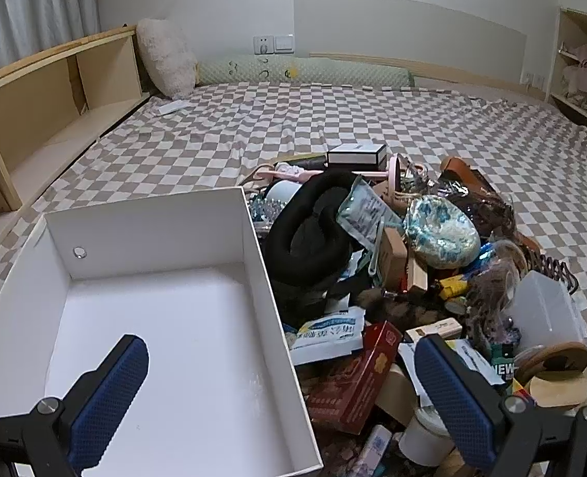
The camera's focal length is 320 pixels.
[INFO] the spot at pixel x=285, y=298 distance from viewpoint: 306 millimeters
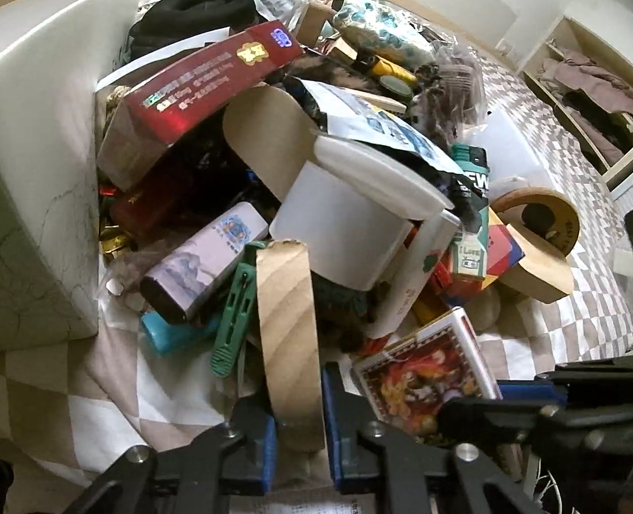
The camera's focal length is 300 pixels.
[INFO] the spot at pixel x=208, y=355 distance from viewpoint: 118 millimeters
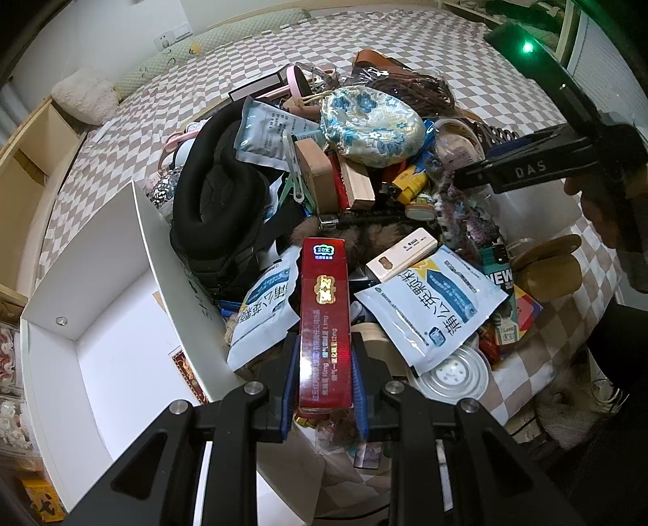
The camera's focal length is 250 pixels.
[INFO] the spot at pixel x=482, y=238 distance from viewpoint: 157 millimeters
